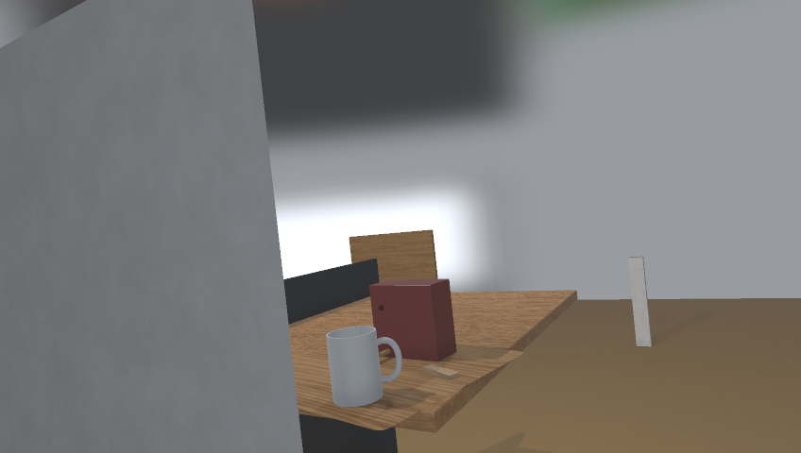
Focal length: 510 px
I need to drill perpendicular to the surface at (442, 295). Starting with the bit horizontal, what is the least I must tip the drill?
approximately 0 deg
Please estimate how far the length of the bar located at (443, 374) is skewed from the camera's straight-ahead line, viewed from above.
approximately 34 deg
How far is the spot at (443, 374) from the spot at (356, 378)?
approximately 17.0 cm
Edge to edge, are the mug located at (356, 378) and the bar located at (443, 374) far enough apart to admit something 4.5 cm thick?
yep
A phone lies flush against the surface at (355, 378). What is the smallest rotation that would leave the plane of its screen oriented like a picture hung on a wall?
approximately 0 deg
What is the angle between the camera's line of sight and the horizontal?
approximately 1 deg
